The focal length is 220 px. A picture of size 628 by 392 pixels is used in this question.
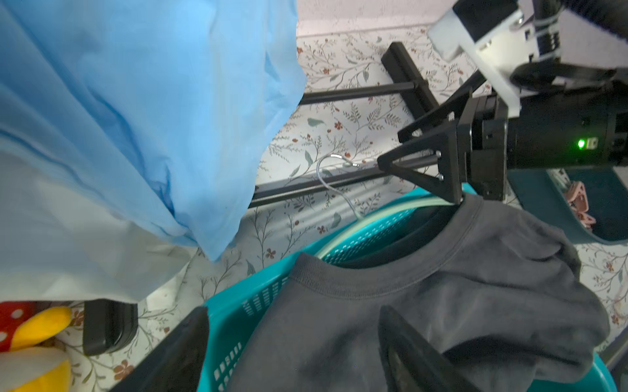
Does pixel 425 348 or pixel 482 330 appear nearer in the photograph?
pixel 425 348

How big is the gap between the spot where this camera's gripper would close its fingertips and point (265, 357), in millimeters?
89

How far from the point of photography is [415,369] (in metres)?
0.067

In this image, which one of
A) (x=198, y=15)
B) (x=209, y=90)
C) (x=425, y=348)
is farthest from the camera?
(x=209, y=90)

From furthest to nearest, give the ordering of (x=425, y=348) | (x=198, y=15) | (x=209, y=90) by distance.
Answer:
1. (x=209, y=90)
2. (x=198, y=15)
3. (x=425, y=348)

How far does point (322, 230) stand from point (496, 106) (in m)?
0.224

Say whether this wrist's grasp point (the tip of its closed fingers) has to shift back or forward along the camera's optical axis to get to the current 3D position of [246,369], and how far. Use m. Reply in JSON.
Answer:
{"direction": "forward", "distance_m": 0.058}

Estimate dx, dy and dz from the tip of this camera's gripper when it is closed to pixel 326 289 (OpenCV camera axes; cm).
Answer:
(2.3, 2.4, 8.6)

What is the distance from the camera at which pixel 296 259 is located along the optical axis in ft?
0.655

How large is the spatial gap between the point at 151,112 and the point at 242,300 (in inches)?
5.87

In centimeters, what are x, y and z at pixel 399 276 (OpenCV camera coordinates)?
(9.3, 7.1, 20.2)

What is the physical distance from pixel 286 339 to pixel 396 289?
4.19 inches

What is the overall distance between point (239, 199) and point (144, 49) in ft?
0.490

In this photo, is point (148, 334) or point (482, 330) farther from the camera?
point (148, 334)

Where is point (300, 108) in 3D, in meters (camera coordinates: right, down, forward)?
(0.003, -0.144, 0.396)

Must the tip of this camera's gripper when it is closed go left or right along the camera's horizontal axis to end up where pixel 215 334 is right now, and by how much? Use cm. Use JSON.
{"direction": "left", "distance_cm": 6.6}

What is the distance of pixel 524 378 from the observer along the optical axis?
181 mm

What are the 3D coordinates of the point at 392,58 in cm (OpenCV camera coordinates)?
(20.5, -27.7, 47.8)

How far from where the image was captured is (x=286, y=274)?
20.2cm

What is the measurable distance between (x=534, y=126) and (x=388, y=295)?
16.1 centimetres

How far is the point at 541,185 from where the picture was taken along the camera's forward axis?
1.267 ft

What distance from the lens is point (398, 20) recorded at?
1.809ft

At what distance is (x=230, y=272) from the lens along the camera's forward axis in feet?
0.924

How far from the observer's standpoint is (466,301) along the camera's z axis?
0.663 ft

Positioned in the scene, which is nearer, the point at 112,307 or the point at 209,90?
the point at 209,90

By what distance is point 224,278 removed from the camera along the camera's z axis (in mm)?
278

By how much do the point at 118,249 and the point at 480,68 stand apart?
29.8 cm
